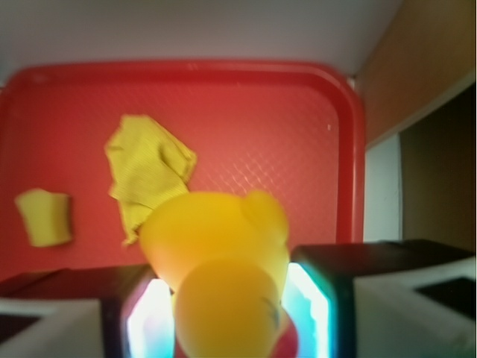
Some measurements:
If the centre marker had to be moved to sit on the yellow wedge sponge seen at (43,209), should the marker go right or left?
Left
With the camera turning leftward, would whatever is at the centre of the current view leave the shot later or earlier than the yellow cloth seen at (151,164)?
Earlier
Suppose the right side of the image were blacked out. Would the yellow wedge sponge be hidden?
No
